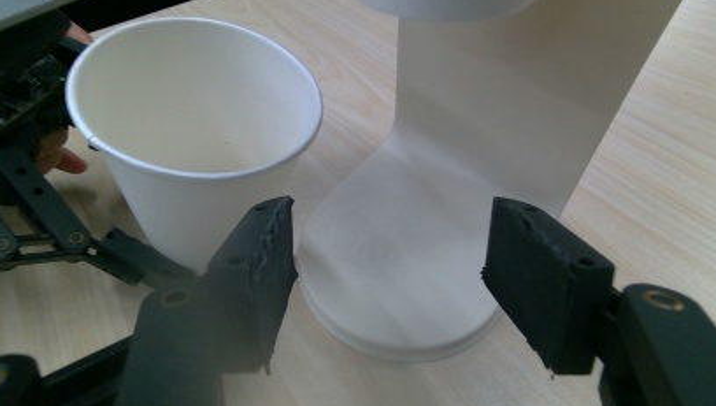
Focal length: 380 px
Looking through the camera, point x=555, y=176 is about 17.6 centimeters away.
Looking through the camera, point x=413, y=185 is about 21.2 centimeters away.
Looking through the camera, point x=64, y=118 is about 17.0 centimeters away.
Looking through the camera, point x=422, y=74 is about 19.2 centimeters away.
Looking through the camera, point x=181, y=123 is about 16.2 centimeters away.
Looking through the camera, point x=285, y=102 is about 14.7 centimeters away.
